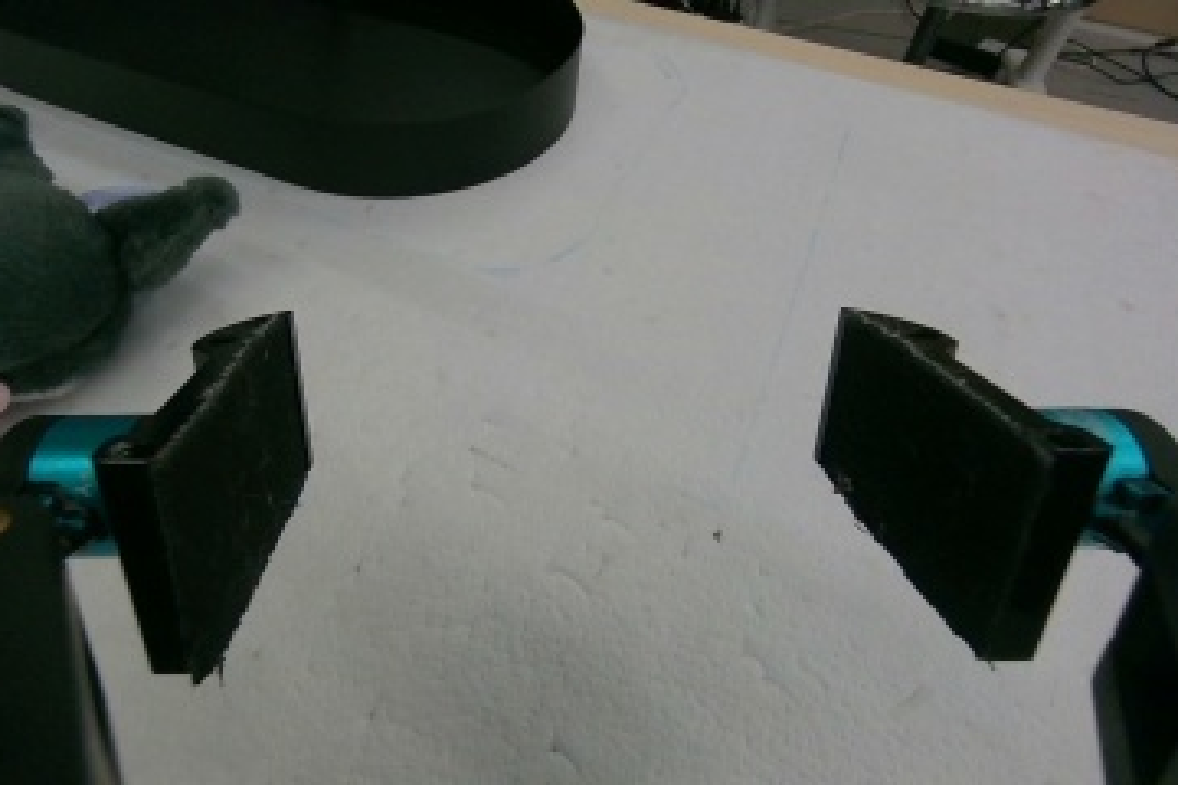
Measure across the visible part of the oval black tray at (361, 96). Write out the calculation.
Physical size ≈ 21.6 cm
Opposite edges: (44, 98), (574, 98)
Size in the image = 574 − 44 = 530 px
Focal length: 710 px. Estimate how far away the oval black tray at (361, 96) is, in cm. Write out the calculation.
Distance = focal length × physical size / size in the image = 710 × 21.6 / 530 = 28.9 cm
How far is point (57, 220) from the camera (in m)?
0.175
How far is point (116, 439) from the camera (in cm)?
7.6
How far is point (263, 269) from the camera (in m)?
0.230
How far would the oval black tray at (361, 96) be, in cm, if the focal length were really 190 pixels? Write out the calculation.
Distance = focal length × physical size / size in the image = 190 × 21.6 / 530 = 7.7 cm
